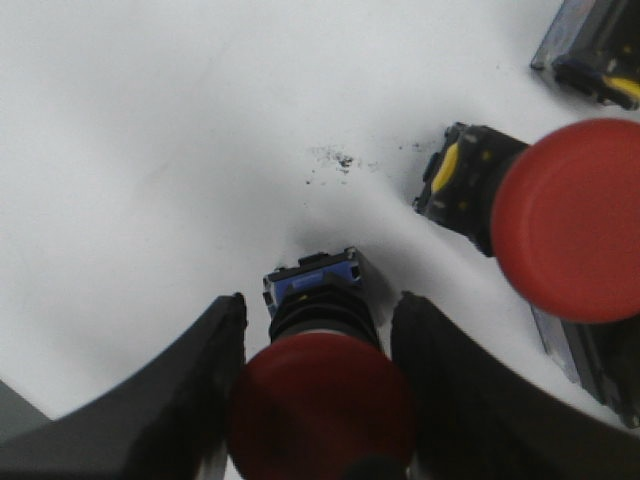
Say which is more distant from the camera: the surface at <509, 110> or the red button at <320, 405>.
The surface at <509, 110>
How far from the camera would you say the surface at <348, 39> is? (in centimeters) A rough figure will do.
16 cm
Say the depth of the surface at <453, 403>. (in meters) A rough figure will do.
0.09 m
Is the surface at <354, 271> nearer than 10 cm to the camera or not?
No
